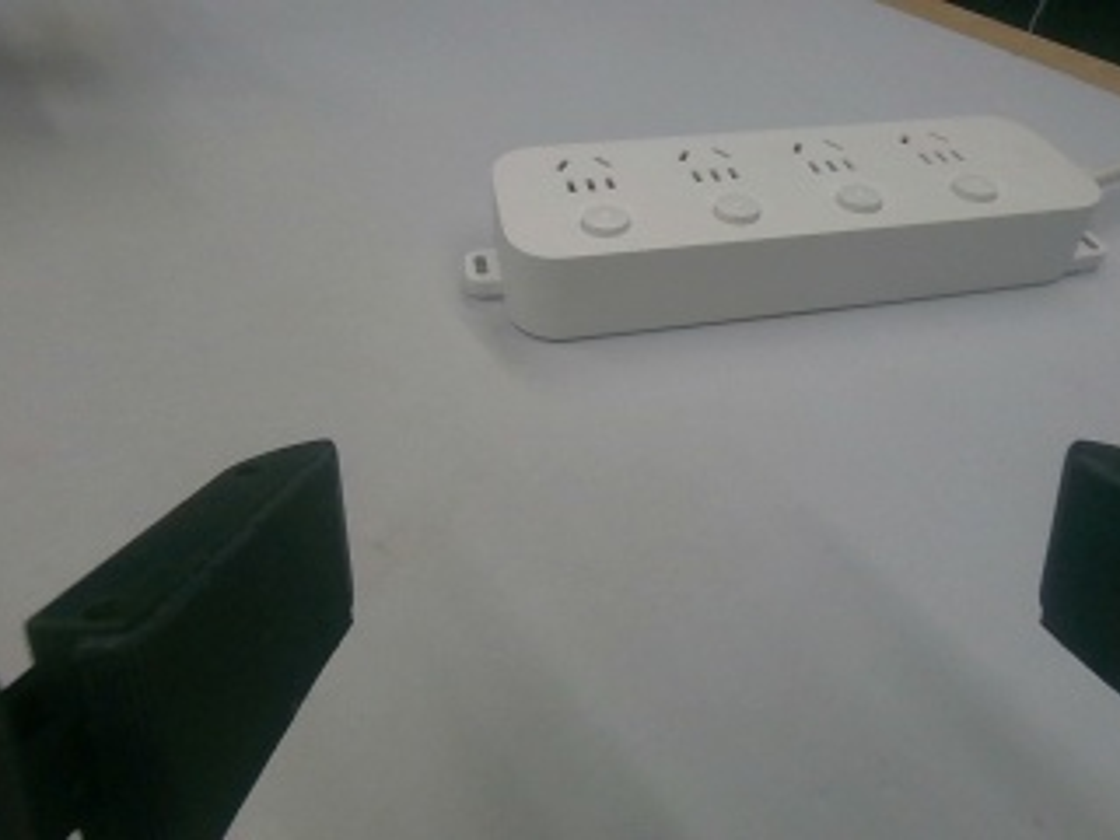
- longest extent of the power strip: 192 millimeters
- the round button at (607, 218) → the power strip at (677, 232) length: 21 millimeters
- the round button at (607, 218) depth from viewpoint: 228 millimeters
